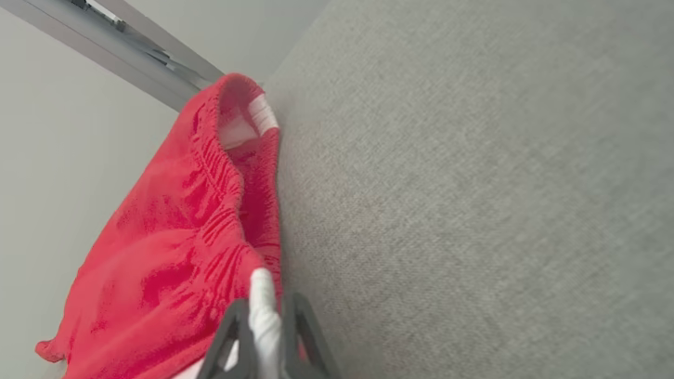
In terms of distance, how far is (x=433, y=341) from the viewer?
0.13m

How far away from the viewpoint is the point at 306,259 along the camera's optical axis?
0.18m

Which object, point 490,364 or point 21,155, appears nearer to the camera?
point 490,364

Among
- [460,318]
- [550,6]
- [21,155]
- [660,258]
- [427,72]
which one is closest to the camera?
[660,258]

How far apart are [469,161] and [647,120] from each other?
0.04m

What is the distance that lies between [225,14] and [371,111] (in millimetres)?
399

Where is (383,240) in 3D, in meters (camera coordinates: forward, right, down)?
(0.158, 0.015, 0.017)

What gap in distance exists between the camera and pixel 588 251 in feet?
0.37

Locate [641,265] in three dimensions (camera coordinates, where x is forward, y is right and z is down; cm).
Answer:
(10.5, 6.4, 1.7)

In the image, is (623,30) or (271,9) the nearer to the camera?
(623,30)

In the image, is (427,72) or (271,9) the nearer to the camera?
(427,72)

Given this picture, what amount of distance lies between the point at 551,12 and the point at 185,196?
0.14 m

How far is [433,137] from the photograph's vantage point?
16.7 centimetres

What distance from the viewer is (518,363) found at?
0.360 feet

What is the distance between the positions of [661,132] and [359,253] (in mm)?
85

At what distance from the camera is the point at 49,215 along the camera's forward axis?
58.7 centimetres

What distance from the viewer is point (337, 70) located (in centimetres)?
24.1

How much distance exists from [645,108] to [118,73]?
52.8 cm

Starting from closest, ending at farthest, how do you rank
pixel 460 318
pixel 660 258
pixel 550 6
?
1. pixel 660 258
2. pixel 460 318
3. pixel 550 6

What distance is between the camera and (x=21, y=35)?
0.47 meters

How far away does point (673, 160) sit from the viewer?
113mm

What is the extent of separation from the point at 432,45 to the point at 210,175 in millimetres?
99

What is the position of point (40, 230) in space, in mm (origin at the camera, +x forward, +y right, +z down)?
(592, -418, 53)
